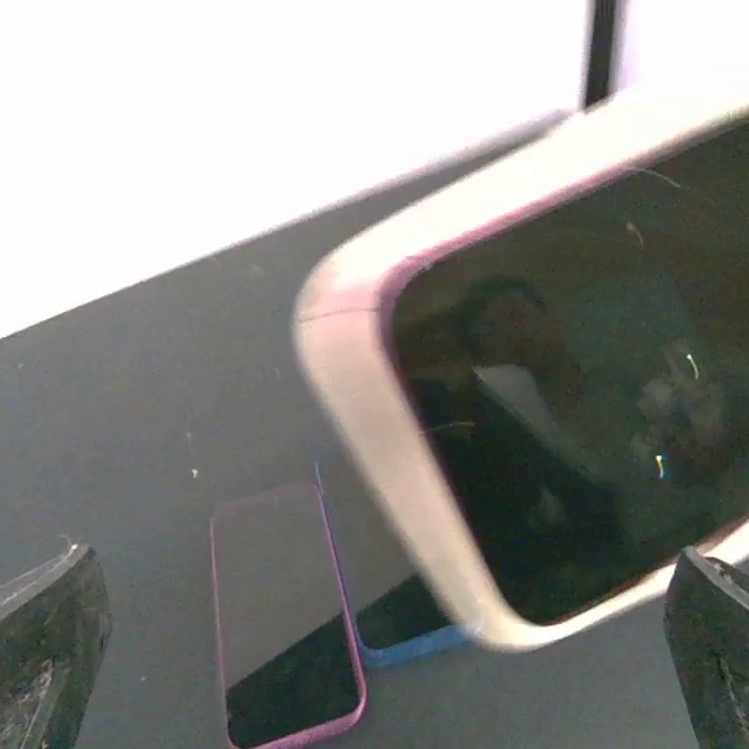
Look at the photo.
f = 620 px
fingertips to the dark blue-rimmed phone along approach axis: 16.3 cm
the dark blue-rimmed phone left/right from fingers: right by 0.6 cm
